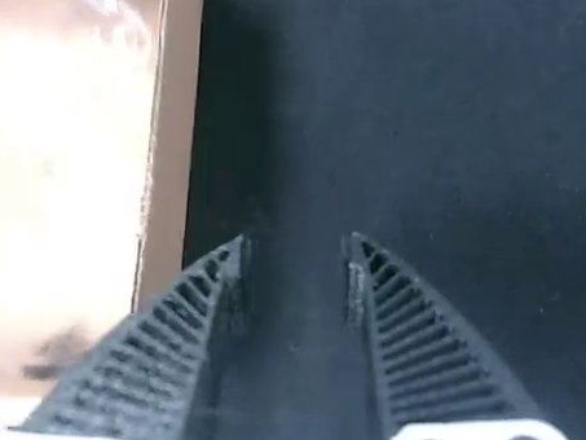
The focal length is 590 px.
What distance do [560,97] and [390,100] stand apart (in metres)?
0.07

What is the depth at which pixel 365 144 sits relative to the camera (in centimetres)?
23.1

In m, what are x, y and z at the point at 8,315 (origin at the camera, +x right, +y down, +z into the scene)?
(-0.107, 0.035, 0.228)

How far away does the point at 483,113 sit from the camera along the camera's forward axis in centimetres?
22.8

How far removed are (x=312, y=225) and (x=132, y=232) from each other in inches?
2.74

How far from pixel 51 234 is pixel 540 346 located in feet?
0.61

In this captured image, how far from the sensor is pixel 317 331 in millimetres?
221

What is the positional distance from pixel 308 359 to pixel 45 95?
0.15 meters

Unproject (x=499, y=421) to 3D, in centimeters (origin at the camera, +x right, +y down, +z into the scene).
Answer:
(2.9, 2.8, 8.5)

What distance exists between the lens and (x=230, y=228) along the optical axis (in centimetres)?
22.9

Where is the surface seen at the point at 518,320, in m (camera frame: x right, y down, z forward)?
(0.081, 0.036, 0.214)

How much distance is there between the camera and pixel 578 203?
21.9 centimetres

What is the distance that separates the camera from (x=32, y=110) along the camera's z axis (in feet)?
0.79

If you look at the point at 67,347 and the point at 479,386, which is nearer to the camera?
the point at 479,386

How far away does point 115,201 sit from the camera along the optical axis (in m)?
0.23

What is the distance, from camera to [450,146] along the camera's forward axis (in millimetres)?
227

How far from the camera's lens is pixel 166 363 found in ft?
0.32

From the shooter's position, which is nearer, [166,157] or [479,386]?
[479,386]

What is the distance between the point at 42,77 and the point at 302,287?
0.450ft

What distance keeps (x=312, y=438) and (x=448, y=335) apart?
0.423ft

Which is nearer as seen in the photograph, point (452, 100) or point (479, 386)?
point (479, 386)
